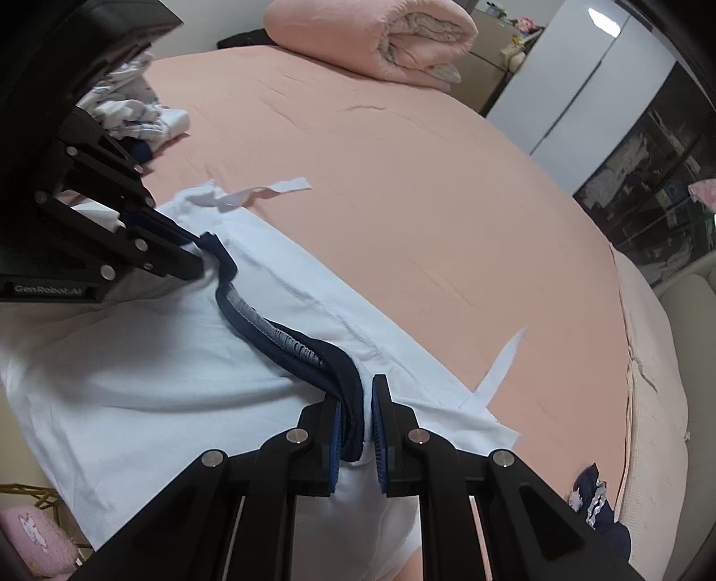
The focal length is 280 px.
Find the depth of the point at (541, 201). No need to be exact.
Depth: 0.56 metres.
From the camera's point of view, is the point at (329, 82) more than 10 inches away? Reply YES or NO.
YES
